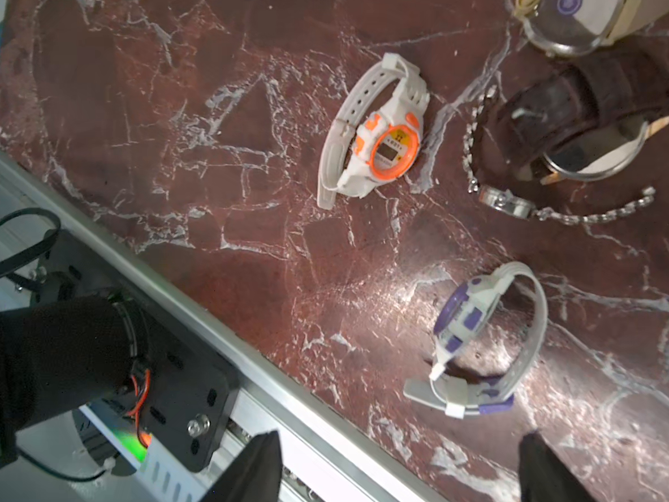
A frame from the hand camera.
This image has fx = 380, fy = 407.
In the comparison between the point at (63,442) and the point at (301,501), the closer to the camera is the point at (301,501).
Looking through the camera, the point at (266,283) is about 234 mm away.
In this image, the depth of the point at (445,343) is roughly 149 mm.
Judging by eye, the point at (574,471) is 155 mm from the camera.
Between the point at (78,198) and the point at (517,290), the nearer to the camera turns out to be the point at (517,290).
Measured point to point, the point at (445,343) and the point at (78,198) are 300 mm apart.
